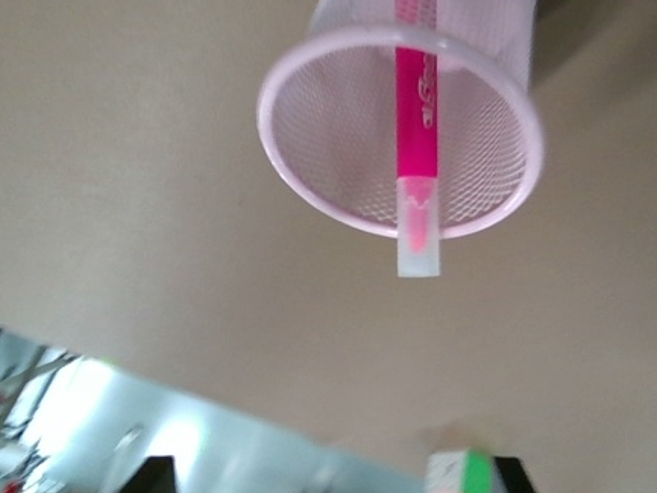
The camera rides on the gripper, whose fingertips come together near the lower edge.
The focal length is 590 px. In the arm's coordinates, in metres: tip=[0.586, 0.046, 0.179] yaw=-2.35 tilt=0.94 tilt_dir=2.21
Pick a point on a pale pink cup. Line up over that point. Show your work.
Pale pink cup: pixel (342, 125)
Spot straight below the gripper: (394, 218)
Gap right in the image ≈ -0.024 m
Gap up in the image ≈ 0.017 m
Image right, in the arm's axes = (cos(yaw), sin(yaw)) = (cos(-2.35), sin(-2.35)) = (-0.703, -0.711)
Image up, in the arm's axes = (-sin(yaw), cos(yaw)) = (0.711, -0.703)
Move = gap right × image right + gap up × image up = -0.024 × (-0.703, -0.711) + 0.017 × (0.711, -0.703) = (0.029, 0.005) m
Target = tip + move = (0.586, 0.046) + (0.029, 0.005) = (0.615, 0.051) m
Distance to move = √(0.029² + 0.005²) = 0.029 m
Lined up before the move (within 0.02 m)? 0.029 ≥ 0.02, so no
